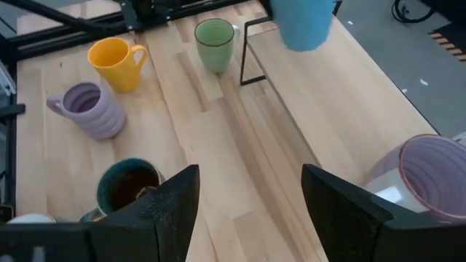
In normalised coordinates running from -1 at the left edge to +1 at the right edge, is the lilac mug at (97, 111)'s horizontal coordinate negative or positive?
Answer: Negative.
When handing tools across in bottom-to-top image order, which of the blue mug at (301, 15) or the dark mug at (133, 177) passes over first?
Answer: The dark mug.
The arm must reach the blue mug at (301, 15), starting from the dark mug at (133, 177); which direction across the image is that, left or right?
Answer: Right.
Sweeping the dark mug at (133, 177) closer to the green mug at (215, 33): fingers go on which side of the dark mug at (133, 177), left or right, in the camera view?
Answer: Left.
If a cover slid in from the right edge of the image, would the blue mug at (301, 15) be hidden after or before the lilac mug at (97, 111)?
Answer: Before.
